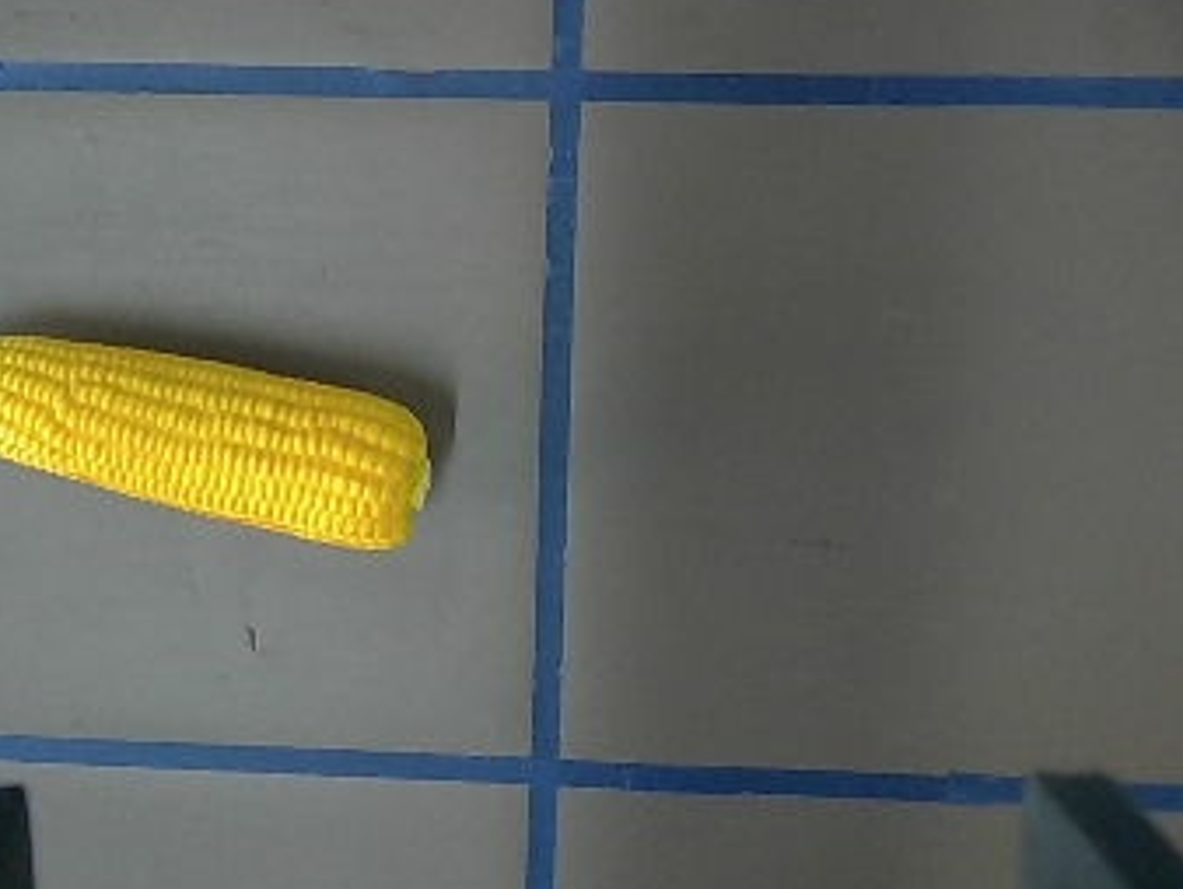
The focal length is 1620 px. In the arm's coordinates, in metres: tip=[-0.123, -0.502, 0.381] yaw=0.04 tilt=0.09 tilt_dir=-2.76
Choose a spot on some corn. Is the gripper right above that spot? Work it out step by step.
Corn: pixel (162, 435)
Going straight down, the gripper lands at: (519, 255)
Error right in the image ≈ -0.111 m
Error up in the image ≈ -0.051 m
Image right, in the arm's axes = (cos(yaw), sin(yaw)) = (cos(0.04), sin(0.04)) = (0.999, 0.040)
Image up, in the arm's axes = (-sin(yaw), cos(yaw)) = (-0.040, 0.999)
Move = error right × image right + error up × image up = -0.111 × (0.999, 0.040) + (-0.051) × (-0.040, 0.999) = (-0.109, -0.055) m
Target = tip + move = (-0.123, -0.502) + (-0.109, -0.055) = (-0.232, -0.557) m
Length of the move = √((-0.109)² + (-0.055)²) = 0.122 m
Lined up (within 0.02 m)? 0.122 ≥ 0.02, so no
